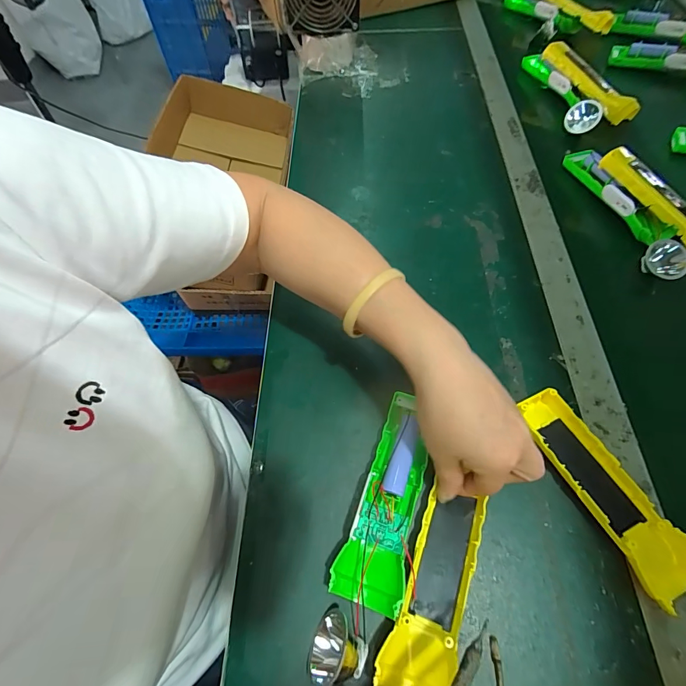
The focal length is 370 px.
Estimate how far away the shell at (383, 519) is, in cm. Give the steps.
Endpoints: (413, 396), (338, 597)
Real span ≈ 17.2 cm
Span in pixels = sqrt((413 - 338)^2 + (597 - 396)^2) = 215 px
Depth = focal length * real span / span in pixels = 370 * 17.2 / 215 = 29.6 cm
